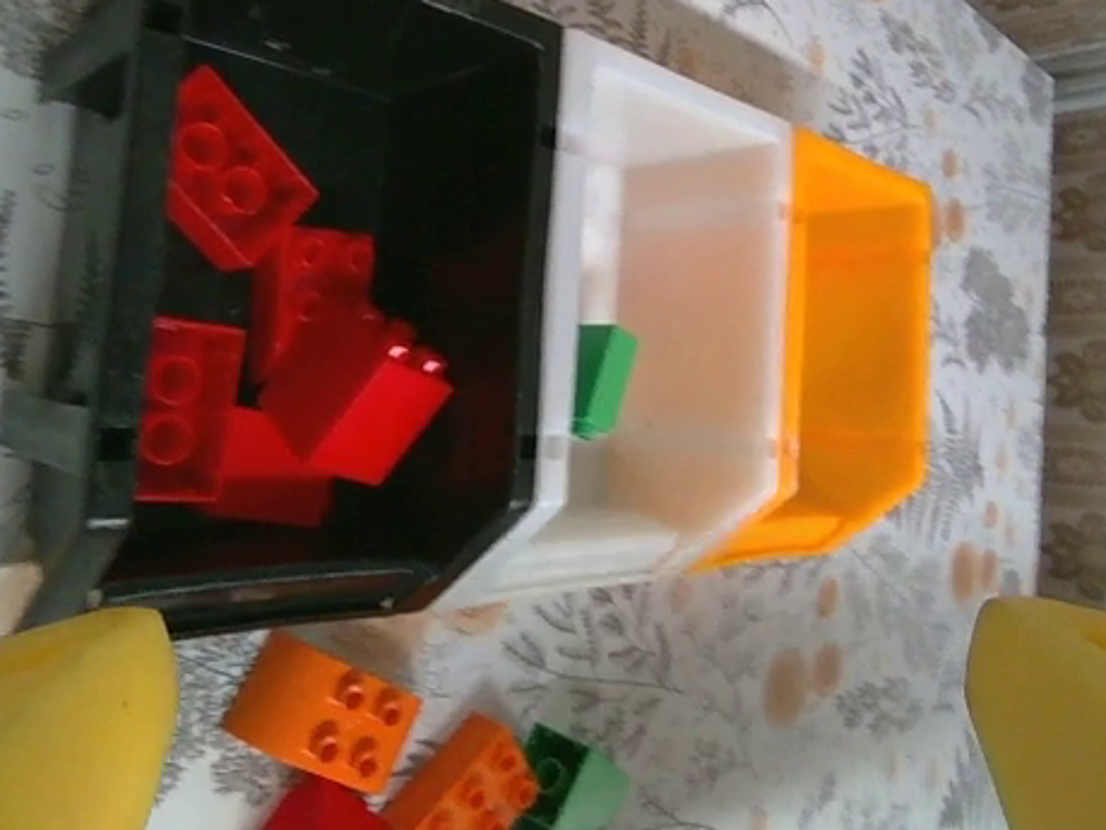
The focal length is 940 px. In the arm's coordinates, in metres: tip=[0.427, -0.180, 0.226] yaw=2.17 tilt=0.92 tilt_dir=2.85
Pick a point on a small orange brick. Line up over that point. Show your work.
Small orange brick: at (313, 710)
Spot straight below the gripper: (105, 513)
Gap right in the image ≈ 0.082 m
Gap up in the image ≈ -0.074 m
Image right, in the arm's axes = (cos(yaw), sin(yaw)) = (cos(2.17), sin(2.17)) = (-0.564, 0.826)
Image up, in the arm's axes = (-sin(yaw), cos(yaw)) = (-0.826, -0.564)
Move = gap right × image right + gap up × image up = 0.082 × (-0.564, 0.826) + (-0.074) × (-0.826, -0.564) = (0.015, 0.109) m
Target = tip + move = (0.427, -0.180) + (0.015, 0.109) = (0.442, -0.071) m
Length of the move = √(0.015² + 0.109²) = 0.110 m
Lined up before moving (within 0.02 m)? 0.110 ≥ 0.02, so no
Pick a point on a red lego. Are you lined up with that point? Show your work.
Red lego: at (195, 359)
Spot straight below the gripper: (105, 513)
Gap right in the image ≈ 0.041 m
Gap up in the image ≈ 0.032 m
Image right, in the arm's axes = (cos(yaw), sin(yaw)) = (cos(2.17), sin(2.17)) = (-0.564, 0.826)
Image up, in the arm's axes = (-sin(yaw), cos(yaw)) = (-0.826, -0.564)
Move = gap right × image right + gap up × image up = 0.041 × (-0.564, 0.826) + 0.032 × (-0.826, -0.564) = (-0.050, 0.016) m
Target = tip + move = (0.427, -0.180) + (-0.050, 0.016) = (0.377, -0.164) m
Length of the move = √((-0.050)² + 0.016²) = 0.052 m
Lined up (within 0.02 m)? 0.052 ≥ 0.02, so no
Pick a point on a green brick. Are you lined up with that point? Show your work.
Green brick: at (607, 350)
Spot straight below the gripper: (105, 513)
Gap right in the image ≈ 0.193 m
Gap up in the image ≈ 0.034 m
Image right, in the arm's axes = (cos(yaw), sin(yaw)) = (cos(2.17), sin(2.17)) = (-0.564, 0.826)
Image up, in the arm's axes = (-sin(yaw), cos(yaw)) = (-0.826, -0.564)
Move = gap right × image right + gap up × image up = 0.193 × (-0.564, 0.826) + 0.034 × (-0.826, -0.564) = (-0.137, 0.140) m
Target = tip + move = (0.427, -0.180) + (-0.137, 0.140) = (0.290, -0.040) m
Length of the move = √((-0.137)² + 0.140²) = 0.196 m
Lined up (within 0.02 m)? 0.196 ≥ 0.02, so no
